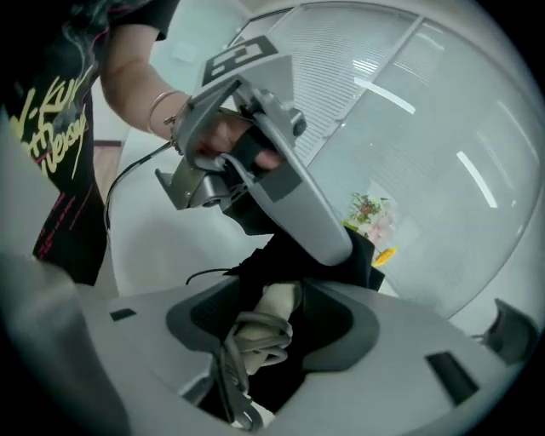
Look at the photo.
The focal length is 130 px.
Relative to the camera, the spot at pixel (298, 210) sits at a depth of 0.087 meters.
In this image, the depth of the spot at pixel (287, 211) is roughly 0.088 meters.
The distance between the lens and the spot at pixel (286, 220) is 0.091 meters.
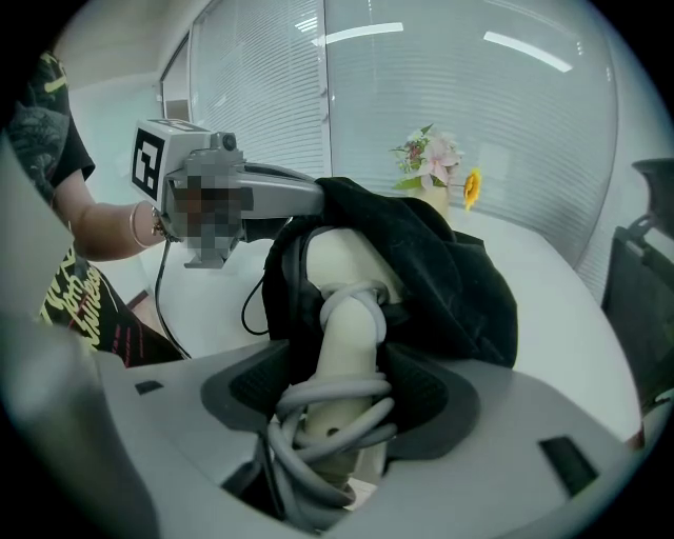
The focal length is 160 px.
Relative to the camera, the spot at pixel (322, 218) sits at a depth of 0.132 meters.
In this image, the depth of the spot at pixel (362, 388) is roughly 0.061 meters.
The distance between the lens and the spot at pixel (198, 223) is 0.104 meters.
